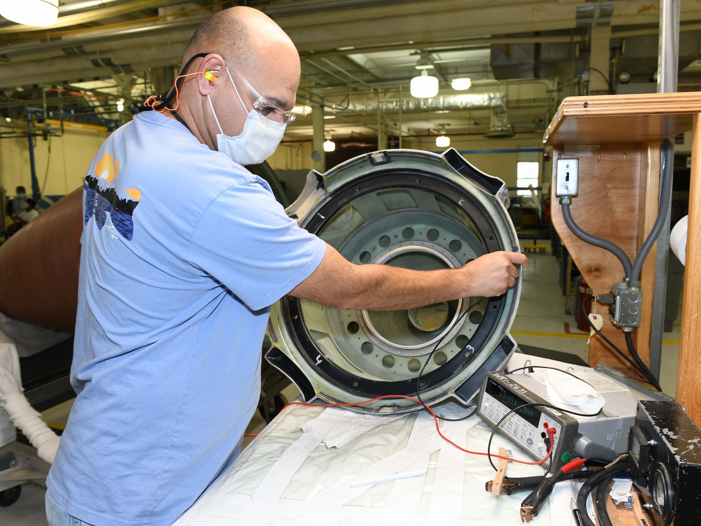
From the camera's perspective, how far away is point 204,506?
1.05 metres

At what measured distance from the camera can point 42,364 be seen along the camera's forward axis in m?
2.74

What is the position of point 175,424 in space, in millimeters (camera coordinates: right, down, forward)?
(-369, 341, 1021)

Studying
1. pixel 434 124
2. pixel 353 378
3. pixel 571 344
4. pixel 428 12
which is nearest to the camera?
pixel 353 378

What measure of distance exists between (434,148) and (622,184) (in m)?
16.1

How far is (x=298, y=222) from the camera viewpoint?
1.58m

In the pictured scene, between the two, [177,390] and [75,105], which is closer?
[177,390]

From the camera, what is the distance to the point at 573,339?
4898 mm

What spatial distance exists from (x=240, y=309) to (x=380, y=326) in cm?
89

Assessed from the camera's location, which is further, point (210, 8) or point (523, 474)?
point (210, 8)

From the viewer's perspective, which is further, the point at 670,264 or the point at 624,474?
the point at 670,264

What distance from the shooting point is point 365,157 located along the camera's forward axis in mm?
1491

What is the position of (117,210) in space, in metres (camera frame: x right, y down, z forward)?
(-0.47, -0.11, 0.98)

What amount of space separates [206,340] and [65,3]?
13.9ft

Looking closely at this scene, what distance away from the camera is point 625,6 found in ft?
11.7

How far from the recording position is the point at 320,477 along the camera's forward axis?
1.12 m

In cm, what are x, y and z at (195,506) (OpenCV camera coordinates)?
(-34, 53, 105)

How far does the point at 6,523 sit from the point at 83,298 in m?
2.06

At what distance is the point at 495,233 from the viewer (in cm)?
141

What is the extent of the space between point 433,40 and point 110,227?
414 centimetres

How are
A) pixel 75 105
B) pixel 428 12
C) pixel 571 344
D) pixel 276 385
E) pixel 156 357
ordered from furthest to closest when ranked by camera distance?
pixel 75 105 → pixel 571 344 → pixel 428 12 → pixel 276 385 → pixel 156 357

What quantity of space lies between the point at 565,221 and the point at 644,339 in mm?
427

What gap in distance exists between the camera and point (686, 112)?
911 mm
